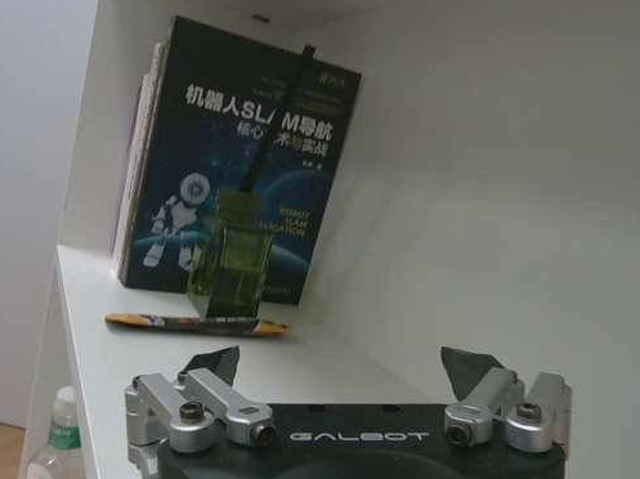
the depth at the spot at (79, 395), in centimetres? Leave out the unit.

28.6

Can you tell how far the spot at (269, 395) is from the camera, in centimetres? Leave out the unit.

33.1

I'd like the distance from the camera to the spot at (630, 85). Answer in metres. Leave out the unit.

0.279

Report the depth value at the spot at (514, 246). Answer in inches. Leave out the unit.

13.0

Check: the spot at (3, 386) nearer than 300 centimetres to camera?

Yes

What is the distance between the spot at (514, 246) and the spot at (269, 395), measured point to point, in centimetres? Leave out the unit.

18.8

